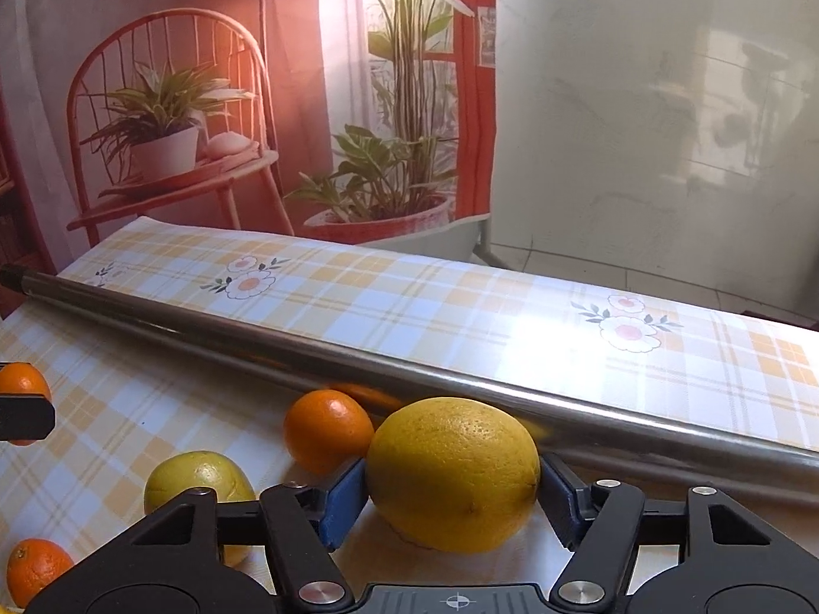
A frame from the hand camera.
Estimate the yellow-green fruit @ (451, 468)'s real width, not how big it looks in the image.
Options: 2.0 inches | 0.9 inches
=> 2.0 inches
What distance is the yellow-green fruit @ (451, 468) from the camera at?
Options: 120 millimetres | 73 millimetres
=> 120 millimetres
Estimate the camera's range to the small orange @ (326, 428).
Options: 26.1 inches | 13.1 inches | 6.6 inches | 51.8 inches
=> 6.6 inches
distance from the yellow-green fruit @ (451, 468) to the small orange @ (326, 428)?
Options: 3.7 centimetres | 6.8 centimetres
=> 6.8 centimetres
